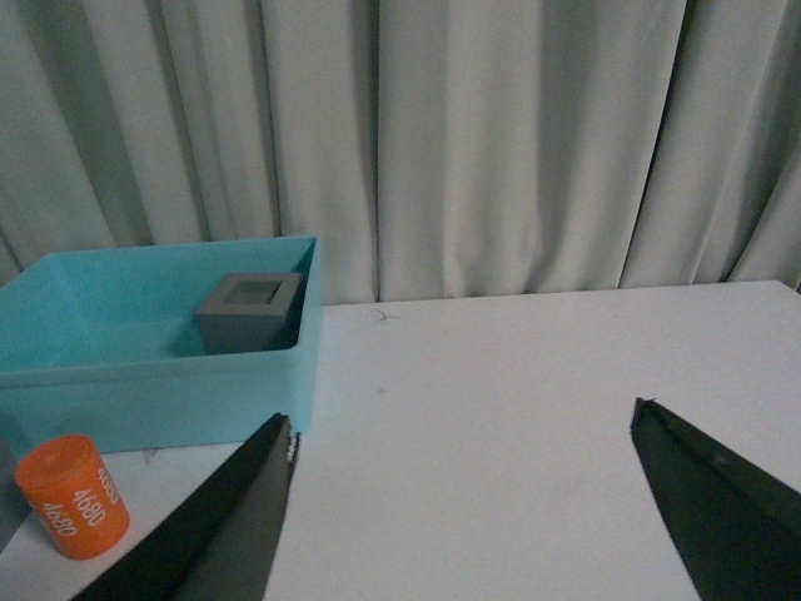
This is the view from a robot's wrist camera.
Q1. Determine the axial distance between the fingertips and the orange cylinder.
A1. 14.6 centimeters

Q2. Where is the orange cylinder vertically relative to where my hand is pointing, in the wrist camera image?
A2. Down 18.7 centimeters

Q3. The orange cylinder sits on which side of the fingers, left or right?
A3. Left

